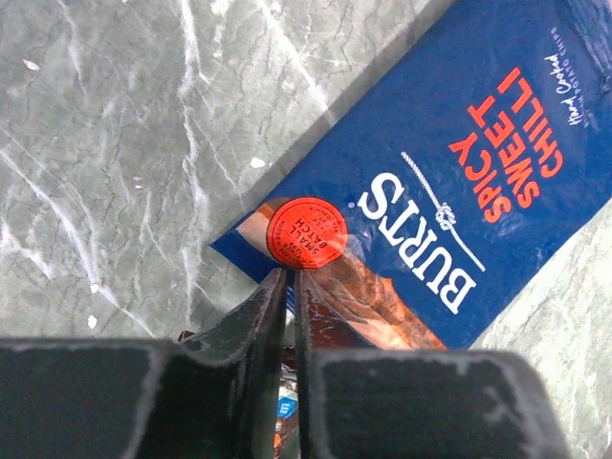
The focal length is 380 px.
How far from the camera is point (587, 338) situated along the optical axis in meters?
0.24

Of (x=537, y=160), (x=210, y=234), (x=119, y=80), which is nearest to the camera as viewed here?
(x=119, y=80)

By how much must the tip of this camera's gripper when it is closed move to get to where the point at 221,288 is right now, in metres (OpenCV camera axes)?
(-0.035, 0.004, 0.000)

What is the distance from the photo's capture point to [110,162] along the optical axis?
12.5 centimetres

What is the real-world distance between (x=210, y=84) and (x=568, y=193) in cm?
17.1

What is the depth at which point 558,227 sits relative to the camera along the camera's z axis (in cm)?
18.4

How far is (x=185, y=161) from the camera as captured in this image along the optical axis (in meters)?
0.13

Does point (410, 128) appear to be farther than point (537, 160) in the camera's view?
No

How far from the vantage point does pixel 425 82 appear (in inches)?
5.70

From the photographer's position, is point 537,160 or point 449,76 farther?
point 537,160

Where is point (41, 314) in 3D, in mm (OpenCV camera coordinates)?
(-92, 29, 130)

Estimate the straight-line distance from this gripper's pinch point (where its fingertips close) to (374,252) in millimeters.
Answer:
29

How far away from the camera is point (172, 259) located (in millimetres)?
140

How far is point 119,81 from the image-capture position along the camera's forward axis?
12.0 cm

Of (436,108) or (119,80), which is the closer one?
(119,80)

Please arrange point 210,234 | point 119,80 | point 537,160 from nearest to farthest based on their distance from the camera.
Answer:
1. point 119,80
2. point 210,234
3. point 537,160

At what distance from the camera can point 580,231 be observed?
21.3 centimetres

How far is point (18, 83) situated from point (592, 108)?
228 millimetres

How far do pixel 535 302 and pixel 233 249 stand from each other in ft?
0.59

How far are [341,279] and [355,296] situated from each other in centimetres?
1.1

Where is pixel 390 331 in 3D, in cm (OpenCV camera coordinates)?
(3.7, 4.3, 16.3)

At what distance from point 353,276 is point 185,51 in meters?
0.10

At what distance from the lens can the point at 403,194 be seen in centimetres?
15.0

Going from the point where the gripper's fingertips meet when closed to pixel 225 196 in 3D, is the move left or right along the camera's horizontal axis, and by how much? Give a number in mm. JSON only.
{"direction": "left", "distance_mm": 31}

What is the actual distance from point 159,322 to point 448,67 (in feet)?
0.49

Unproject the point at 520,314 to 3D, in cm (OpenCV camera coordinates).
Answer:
(12.4, 4.7, 21.3)

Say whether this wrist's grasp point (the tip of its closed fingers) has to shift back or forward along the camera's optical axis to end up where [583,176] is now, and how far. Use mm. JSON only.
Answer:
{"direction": "forward", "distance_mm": 31}
